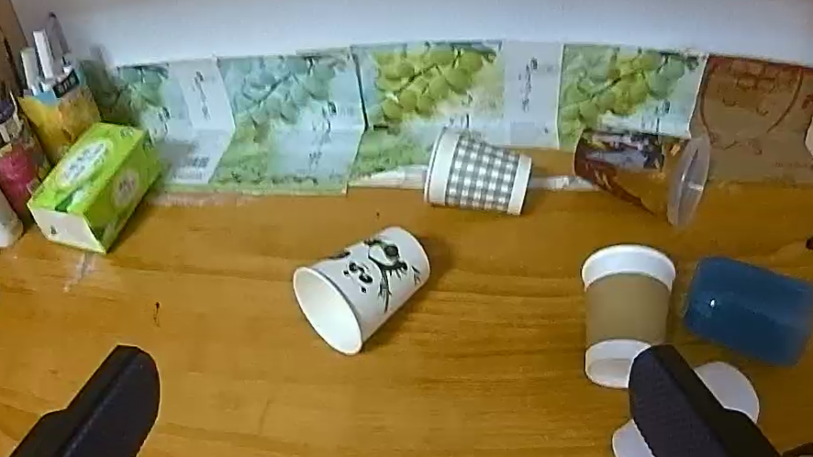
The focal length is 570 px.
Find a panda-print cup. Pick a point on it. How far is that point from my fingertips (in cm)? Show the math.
Where the fingertips would meet: pixel (385, 337), depth: about 13.1 cm
Panda-print cup: pixel (364, 288), depth: about 38.1 cm
Forward = object depth - fingertip depth = 38.1 - 13.1 = 25.0 cm
Right of the fingertips: about -1.5 cm
Down from the fingertips: about 3.2 cm
Distance = sqrt(forward^2 + right^2 + down^2) = sqrt(25.0^2 + (-1.5)^2 + 3.2^2) = 25.2 cm
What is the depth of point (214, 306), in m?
0.452
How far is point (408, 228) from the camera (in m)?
0.501
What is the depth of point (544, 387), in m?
0.370
